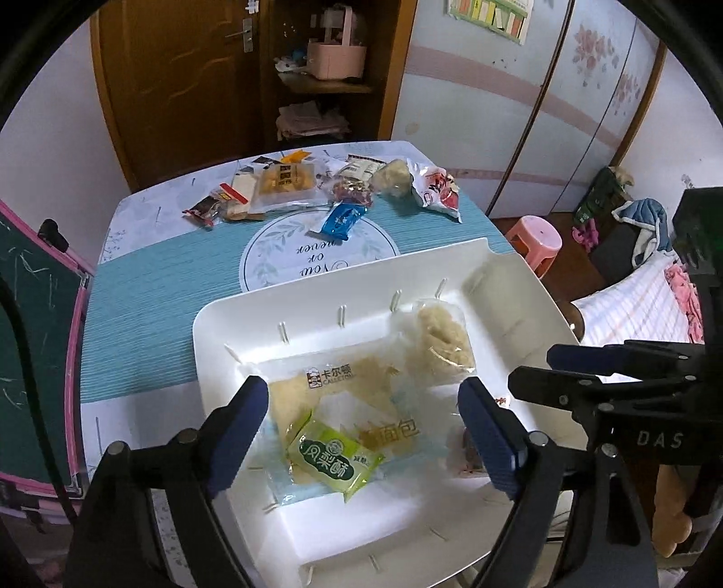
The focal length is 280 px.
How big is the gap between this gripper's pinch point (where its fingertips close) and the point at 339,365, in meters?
0.109

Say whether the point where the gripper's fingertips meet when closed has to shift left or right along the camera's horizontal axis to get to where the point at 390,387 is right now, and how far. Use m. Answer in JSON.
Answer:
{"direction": "right", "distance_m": 0.027}

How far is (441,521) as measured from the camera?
0.189 metres

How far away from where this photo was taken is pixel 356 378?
0.232 meters

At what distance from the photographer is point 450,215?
41.9 cm

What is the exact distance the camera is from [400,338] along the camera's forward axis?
0.919 ft

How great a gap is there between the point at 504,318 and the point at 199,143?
159.5cm

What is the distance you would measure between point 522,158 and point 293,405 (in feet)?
5.160

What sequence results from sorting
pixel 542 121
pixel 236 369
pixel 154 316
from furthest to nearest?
pixel 542 121 → pixel 154 316 → pixel 236 369

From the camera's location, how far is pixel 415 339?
260 mm

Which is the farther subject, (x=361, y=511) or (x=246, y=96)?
(x=246, y=96)

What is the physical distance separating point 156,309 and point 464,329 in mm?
358

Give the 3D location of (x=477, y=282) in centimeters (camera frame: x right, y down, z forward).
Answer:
(14.5, -2.9, 31.9)

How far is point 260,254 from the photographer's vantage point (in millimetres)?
334

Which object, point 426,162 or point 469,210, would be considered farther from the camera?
point 426,162

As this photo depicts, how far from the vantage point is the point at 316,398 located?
0.219 meters

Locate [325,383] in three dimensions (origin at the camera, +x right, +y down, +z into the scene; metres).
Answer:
(-0.029, 0.065, 0.227)

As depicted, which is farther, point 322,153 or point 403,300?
point 322,153

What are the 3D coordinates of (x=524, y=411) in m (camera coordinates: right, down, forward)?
(0.183, 0.117, 0.254)

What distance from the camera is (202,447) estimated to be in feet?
0.221

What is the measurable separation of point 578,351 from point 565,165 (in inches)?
74.15

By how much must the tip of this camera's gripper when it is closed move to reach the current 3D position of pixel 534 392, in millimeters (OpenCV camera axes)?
(91, 10, -11)

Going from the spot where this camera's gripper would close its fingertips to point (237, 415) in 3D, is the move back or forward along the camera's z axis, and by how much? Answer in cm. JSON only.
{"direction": "back", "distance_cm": 4.4}

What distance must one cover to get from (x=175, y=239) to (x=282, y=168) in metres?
0.192

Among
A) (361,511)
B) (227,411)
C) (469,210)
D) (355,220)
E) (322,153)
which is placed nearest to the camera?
(227,411)

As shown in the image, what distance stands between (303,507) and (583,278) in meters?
1.997

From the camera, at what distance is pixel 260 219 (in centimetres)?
36.4
